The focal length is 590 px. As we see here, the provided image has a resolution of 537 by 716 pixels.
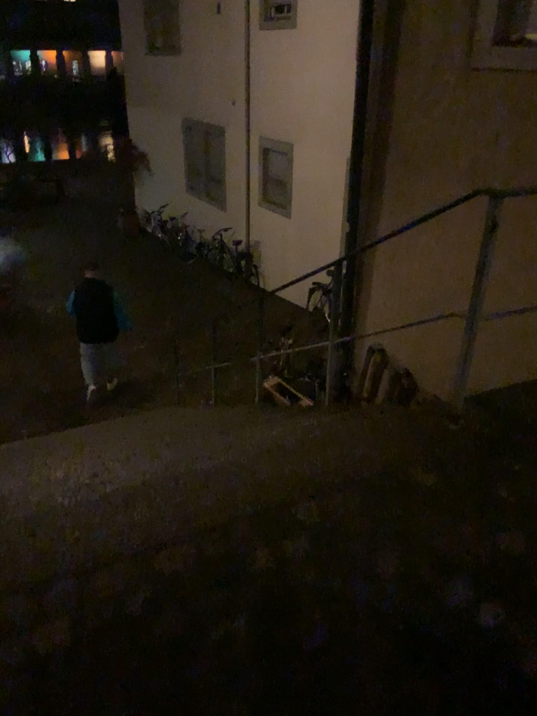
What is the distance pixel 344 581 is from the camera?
158cm

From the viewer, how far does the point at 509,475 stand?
78.9 inches

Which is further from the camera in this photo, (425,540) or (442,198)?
(442,198)

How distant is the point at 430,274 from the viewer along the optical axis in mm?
4340

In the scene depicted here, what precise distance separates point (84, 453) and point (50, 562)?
210 centimetres

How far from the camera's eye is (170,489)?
1917mm

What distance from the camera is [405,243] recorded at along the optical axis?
451 cm

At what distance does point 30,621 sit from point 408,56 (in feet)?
13.5

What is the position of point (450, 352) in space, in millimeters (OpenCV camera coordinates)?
(1324, 16, 4270)

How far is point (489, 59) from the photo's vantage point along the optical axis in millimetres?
3529

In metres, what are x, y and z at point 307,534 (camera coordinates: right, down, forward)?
(0.12, 0.55, 1.75)

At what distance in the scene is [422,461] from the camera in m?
2.09

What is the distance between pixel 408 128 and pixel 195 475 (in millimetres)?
3250

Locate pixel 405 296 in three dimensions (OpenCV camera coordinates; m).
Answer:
(1.09, -0.42, 4.65)

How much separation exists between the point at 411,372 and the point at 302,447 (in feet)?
8.84

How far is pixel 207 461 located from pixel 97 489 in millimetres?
399

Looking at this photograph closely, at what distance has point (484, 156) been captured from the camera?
12.1 feet

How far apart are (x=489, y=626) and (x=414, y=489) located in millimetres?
532

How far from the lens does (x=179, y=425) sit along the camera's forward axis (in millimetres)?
3701
